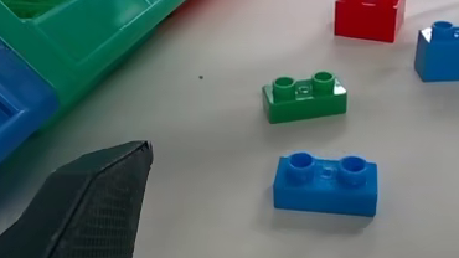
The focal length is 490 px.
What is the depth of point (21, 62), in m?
0.15
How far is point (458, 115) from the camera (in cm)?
19.9
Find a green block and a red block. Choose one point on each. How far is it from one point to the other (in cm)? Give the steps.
Green block: pixel (318, 97), depth ≈ 19.8 cm
Red block: pixel (371, 10), depth ≈ 25.2 cm
Difference in the image plane ≈ 5.8 cm
Depth difference = 25.2 − 19.8 = 5.4 cm
Straight-line distance = √(difference in the image plane² + depth difference²) = √(5.8² + 5.4²) = 7.9 cm
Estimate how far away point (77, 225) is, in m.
0.07
